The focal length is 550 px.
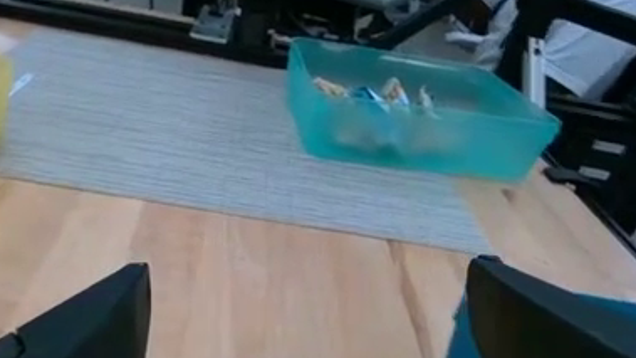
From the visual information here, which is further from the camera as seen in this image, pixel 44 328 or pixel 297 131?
pixel 297 131

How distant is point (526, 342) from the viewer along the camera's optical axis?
0.091 meters

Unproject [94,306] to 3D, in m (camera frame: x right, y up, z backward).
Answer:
(-0.034, -0.020, -0.080)

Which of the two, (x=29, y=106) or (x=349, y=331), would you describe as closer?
(x=349, y=331)

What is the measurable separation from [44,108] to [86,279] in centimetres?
24.4

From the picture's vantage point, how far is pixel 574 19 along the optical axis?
795 mm

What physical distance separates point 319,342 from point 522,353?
23.9 centimetres

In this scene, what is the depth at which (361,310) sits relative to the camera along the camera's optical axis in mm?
356

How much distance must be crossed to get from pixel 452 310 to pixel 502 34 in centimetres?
53.2

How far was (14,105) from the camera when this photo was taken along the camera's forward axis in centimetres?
47.4

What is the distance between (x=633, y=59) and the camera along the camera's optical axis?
2.831ft

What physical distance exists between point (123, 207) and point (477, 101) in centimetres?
46.7

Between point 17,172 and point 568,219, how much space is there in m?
0.492

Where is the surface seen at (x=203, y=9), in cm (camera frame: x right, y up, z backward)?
(-17.7, 26.0, -82.0)

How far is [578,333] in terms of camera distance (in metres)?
0.079

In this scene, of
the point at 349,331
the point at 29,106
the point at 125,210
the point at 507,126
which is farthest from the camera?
the point at 507,126

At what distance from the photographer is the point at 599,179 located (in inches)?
34.04

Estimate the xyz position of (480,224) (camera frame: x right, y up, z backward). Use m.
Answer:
(0.141, -0.040, -0.497)

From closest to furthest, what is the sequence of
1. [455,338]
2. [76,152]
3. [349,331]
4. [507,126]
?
[455,338] < [349,331] < [76,152] < [507,126]

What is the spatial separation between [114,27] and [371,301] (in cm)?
53.9

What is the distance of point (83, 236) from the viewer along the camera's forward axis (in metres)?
0.345

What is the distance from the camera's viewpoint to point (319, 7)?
3.348 ft
